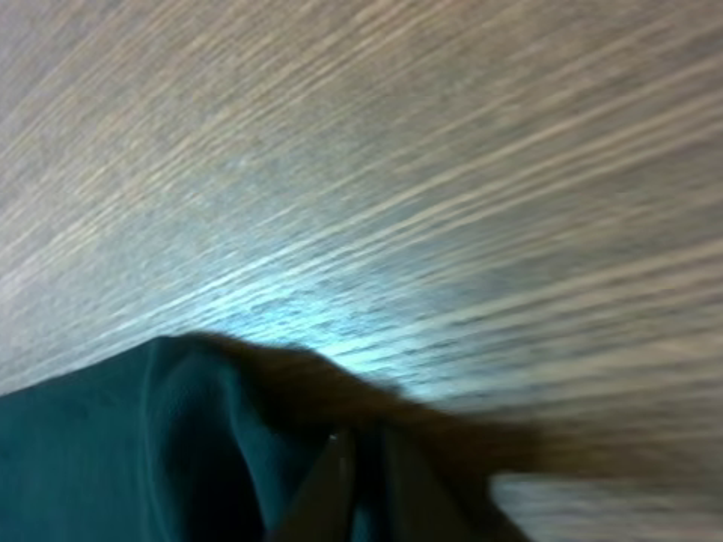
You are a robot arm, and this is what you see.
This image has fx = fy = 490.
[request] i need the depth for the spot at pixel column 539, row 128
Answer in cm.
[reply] 8.7
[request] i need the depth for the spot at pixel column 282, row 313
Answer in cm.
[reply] 12.0
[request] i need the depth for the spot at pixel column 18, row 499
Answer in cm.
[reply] 17.4
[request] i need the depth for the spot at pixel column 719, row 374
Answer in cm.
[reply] 7.1
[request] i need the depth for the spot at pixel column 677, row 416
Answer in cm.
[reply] 7.3
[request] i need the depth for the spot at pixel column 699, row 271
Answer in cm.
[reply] 7.3
